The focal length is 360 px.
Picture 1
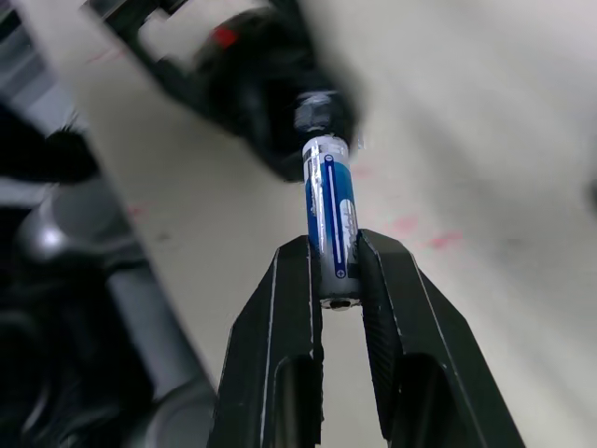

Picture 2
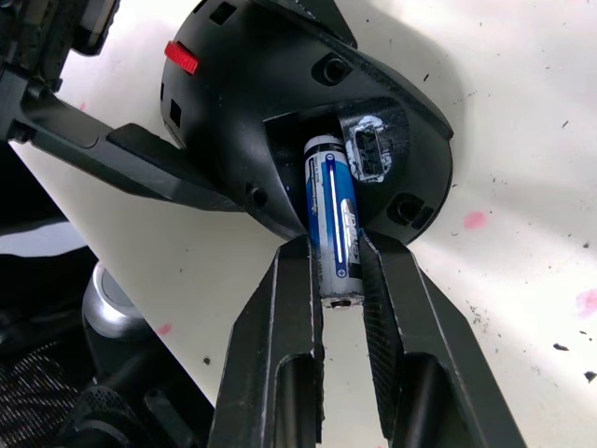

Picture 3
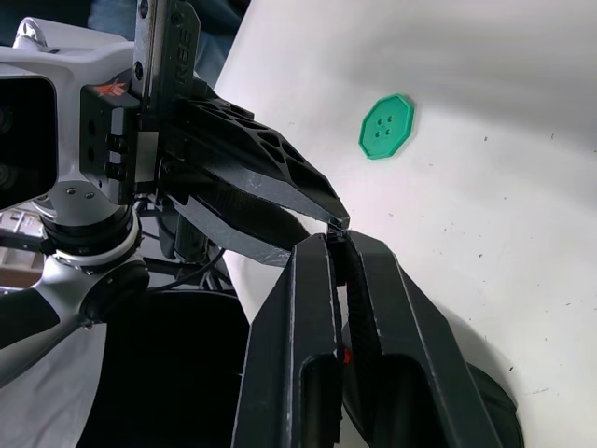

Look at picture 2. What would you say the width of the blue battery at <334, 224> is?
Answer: 13 millimeters.
